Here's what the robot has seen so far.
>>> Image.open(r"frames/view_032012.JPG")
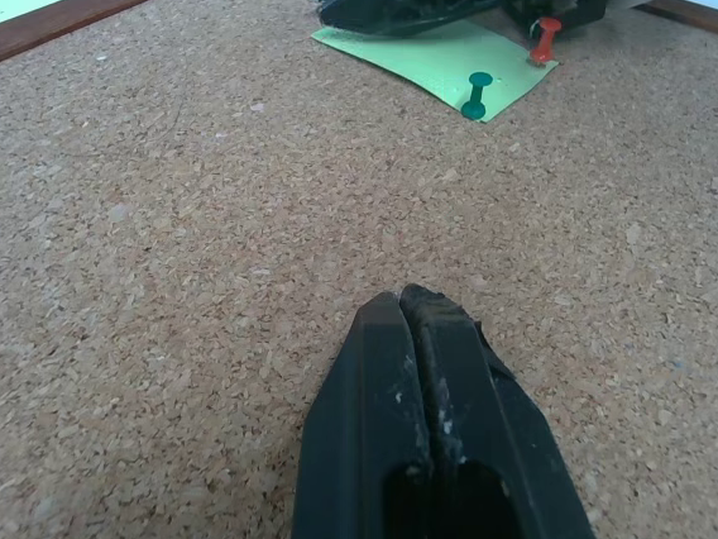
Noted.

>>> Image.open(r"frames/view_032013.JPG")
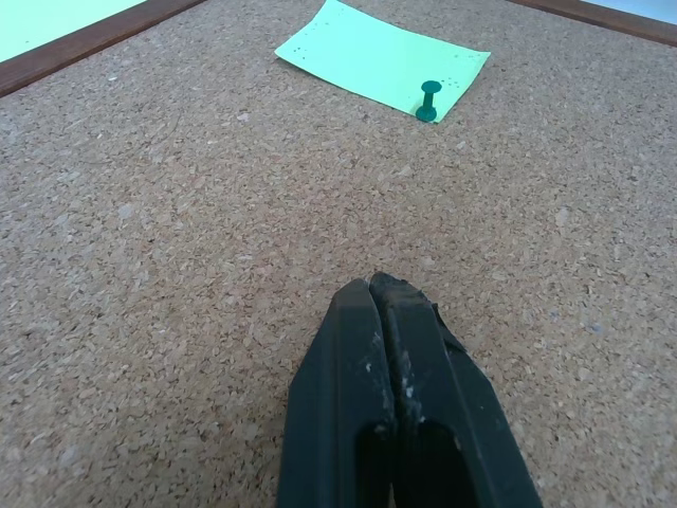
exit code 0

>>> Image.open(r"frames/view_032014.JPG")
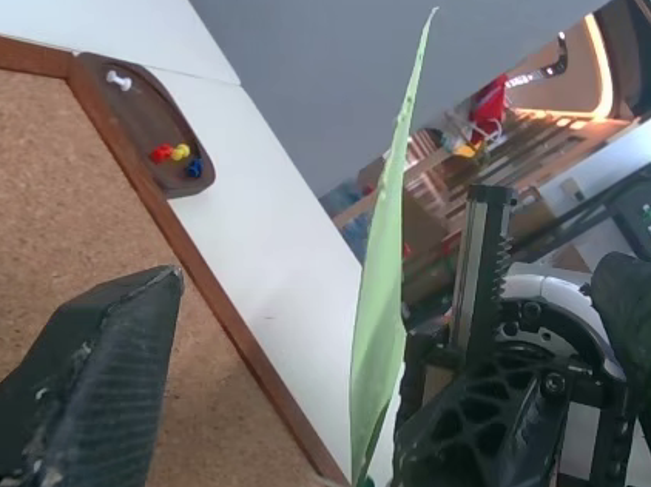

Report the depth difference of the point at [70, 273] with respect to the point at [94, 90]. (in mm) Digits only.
-86
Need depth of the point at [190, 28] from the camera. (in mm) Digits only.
565
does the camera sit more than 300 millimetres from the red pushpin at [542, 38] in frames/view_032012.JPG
no
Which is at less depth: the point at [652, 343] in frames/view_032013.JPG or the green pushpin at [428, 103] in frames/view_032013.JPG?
point at [652, 343] in frames/view_032013.JPG
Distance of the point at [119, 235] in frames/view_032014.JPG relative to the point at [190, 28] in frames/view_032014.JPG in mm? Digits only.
365
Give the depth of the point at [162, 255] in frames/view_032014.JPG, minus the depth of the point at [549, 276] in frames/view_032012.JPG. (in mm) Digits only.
166
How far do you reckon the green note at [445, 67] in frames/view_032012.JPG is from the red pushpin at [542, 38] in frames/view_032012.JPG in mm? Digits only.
36
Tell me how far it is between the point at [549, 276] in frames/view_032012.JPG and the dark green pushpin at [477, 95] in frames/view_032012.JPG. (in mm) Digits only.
66
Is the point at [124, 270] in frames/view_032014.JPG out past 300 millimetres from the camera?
no
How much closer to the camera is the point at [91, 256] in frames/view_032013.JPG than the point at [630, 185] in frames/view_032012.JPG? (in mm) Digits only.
29
